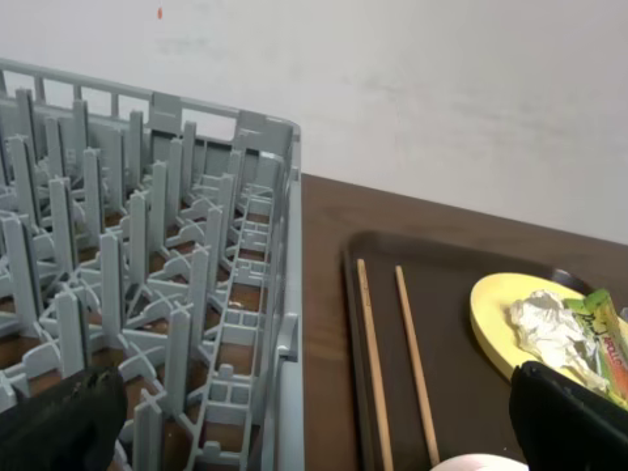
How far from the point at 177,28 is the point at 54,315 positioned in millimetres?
395

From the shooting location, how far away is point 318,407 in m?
0.286

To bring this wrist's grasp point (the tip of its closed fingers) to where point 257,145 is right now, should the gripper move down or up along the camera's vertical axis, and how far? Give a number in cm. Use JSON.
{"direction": "up", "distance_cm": 13.4}

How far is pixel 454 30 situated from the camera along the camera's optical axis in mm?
516

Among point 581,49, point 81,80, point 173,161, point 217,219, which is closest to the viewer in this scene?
point 217,219

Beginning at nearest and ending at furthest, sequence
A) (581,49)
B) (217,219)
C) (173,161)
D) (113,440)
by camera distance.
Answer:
(113,440) < (217,219) < (173,161) < (581,49)

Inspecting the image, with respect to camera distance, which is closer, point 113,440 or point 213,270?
point 113,440

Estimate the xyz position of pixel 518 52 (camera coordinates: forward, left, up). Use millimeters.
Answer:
(525, -255, 227)

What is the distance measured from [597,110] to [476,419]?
0.467 m

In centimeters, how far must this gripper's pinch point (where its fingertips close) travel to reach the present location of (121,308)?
21.3

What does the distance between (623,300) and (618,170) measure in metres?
0.204

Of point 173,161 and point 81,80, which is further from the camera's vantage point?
point 81,80

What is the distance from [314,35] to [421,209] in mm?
268

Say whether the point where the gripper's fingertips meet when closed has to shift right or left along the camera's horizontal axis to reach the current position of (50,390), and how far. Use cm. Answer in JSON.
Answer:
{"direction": "left", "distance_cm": 4.5}

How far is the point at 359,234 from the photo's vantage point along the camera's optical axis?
1.556 feet

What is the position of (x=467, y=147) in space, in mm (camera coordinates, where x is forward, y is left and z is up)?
(588, -213, 122)

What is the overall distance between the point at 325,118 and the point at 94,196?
0.327 m

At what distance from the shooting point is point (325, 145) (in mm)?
598

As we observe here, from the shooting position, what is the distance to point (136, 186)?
0.452m

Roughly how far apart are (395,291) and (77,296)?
0.288m

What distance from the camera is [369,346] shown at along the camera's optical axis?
34.0 cm

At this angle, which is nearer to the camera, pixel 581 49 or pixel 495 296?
pixel 495 296

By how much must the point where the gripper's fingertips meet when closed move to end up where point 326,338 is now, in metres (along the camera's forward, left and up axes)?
(0.248, -0.011, -0.049)

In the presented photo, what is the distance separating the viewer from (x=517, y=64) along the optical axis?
532 millimetres

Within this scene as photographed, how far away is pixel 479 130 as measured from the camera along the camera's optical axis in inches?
22.68

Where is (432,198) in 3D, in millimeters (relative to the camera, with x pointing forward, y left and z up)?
(631, -175, 55)

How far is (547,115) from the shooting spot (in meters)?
0.562
